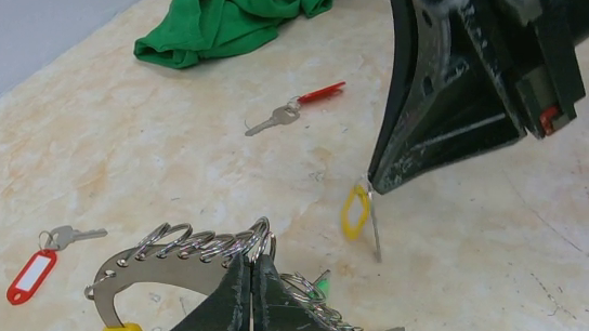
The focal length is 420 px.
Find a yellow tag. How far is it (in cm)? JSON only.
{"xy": [352, 232], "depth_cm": 29.5}
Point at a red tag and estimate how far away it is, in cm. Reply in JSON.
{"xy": [30, 278], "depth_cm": 32.3}
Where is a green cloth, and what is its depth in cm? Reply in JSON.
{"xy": [227, 10], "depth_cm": 45.6}
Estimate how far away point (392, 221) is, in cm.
29.5
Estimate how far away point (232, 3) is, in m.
0.459
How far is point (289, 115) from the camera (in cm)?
39.1
